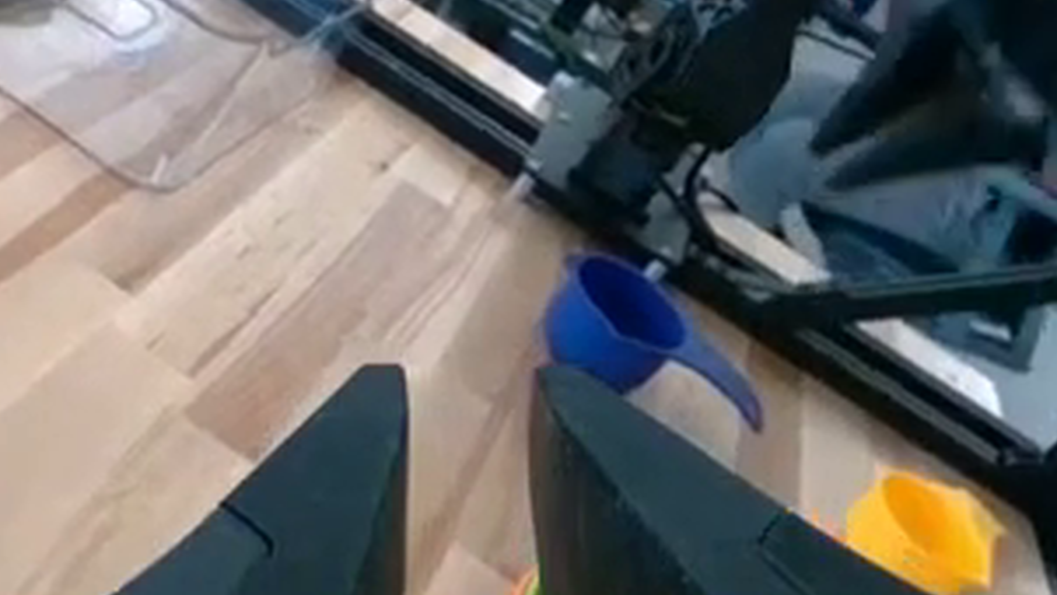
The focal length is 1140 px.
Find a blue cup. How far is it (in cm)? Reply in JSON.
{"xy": [617, 330], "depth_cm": 60.7}
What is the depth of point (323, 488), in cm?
7.7
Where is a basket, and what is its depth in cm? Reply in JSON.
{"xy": [166, 71], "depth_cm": 54.4}
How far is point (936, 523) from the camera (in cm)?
63.4
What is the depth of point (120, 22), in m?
0.543
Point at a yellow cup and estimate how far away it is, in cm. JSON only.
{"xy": [918, 526], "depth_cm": 63.3}
